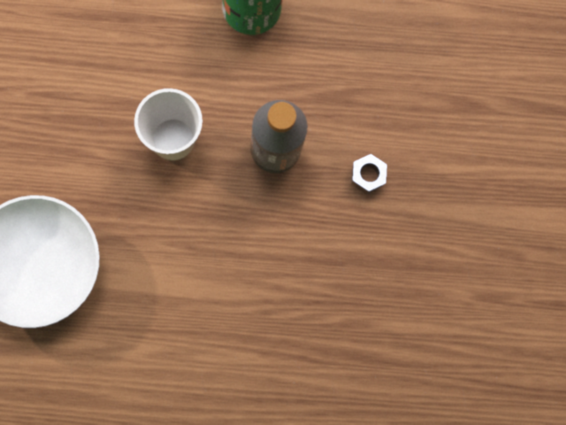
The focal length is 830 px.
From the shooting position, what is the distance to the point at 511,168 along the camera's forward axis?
1029 millimetres

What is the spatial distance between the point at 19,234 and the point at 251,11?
0.378m

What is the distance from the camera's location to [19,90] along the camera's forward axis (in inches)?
39.80

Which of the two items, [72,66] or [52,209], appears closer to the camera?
[52,209]

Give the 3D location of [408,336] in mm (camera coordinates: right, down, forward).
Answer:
(147, 145, 983)

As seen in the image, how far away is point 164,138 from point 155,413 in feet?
1.066

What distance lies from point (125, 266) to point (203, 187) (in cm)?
13.4

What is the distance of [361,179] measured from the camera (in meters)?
0.994

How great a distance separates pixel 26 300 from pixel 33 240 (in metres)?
0.072

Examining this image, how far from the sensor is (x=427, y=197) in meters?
1.016

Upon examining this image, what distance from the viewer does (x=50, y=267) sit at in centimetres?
96.9

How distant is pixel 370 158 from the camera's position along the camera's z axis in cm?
100.0

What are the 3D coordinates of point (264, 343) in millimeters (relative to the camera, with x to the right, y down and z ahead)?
(-21, 153, 971)

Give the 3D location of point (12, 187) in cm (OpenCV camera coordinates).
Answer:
(-32.5, -3.0, 98.8)

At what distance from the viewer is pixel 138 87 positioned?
1.021 meters

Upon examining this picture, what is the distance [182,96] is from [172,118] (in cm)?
6.4

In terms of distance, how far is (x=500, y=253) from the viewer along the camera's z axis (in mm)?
1008

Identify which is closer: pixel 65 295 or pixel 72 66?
pixel 65 295

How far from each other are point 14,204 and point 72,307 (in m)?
0.137

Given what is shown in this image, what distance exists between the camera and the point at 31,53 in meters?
1.021
